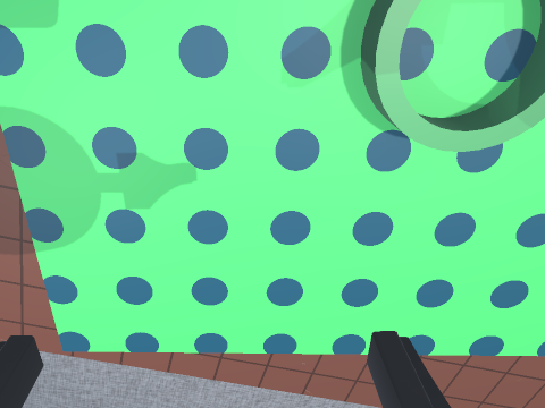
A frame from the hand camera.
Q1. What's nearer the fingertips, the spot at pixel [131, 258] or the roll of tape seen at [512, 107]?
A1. The spot at pixel [131, 258].

